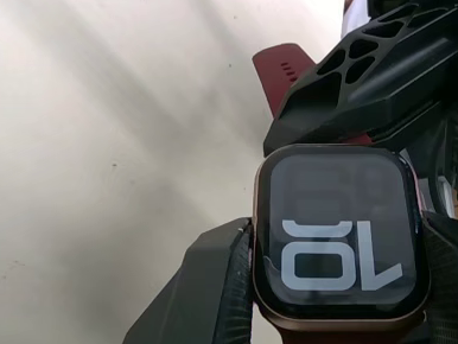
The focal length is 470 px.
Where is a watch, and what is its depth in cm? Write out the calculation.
Location: (341, 274)
Edges: (259, 307), (424, 307)
Size in the image = 424 − 259 = 165 px
Real size ≈ 3.0 cm
Depth = focal length × real size / size in the image = 470 × 3.0 / 165 = 8.5 cm
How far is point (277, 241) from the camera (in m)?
0.091
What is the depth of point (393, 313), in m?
0.082
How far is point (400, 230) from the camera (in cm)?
9.1
